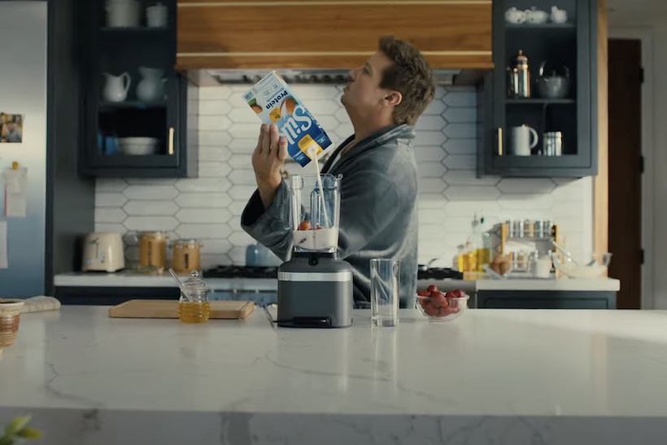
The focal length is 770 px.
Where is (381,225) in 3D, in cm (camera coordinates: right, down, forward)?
(13, 1, 202)

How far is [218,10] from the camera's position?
155 inches

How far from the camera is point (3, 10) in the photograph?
3814mm

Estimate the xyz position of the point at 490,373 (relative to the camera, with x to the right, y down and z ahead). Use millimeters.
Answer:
(254, 243, 1246)

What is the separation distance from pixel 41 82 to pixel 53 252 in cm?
84

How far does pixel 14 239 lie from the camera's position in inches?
148

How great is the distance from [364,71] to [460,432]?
152 centimetres

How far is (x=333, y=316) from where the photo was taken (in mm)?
1718

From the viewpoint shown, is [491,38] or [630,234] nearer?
[491,38]

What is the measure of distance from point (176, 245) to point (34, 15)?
137 cm

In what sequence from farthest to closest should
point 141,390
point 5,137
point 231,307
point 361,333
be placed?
point 5,137
point 231,307
point 361,333
point 141,390

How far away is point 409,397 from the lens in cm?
107

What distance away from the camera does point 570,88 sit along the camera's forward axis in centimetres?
408

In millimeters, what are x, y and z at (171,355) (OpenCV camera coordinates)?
(-289, 238, 1374)

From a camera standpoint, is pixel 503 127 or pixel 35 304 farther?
pixel 503 127

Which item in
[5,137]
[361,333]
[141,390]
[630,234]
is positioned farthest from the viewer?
[630,234]

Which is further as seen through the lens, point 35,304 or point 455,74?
point 455,74

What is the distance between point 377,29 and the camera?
3902mm

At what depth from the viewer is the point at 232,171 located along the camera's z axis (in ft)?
14.4

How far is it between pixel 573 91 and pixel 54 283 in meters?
2.82

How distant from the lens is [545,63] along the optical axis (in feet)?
13.7

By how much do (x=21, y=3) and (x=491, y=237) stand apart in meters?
2.75

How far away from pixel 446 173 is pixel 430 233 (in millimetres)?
348
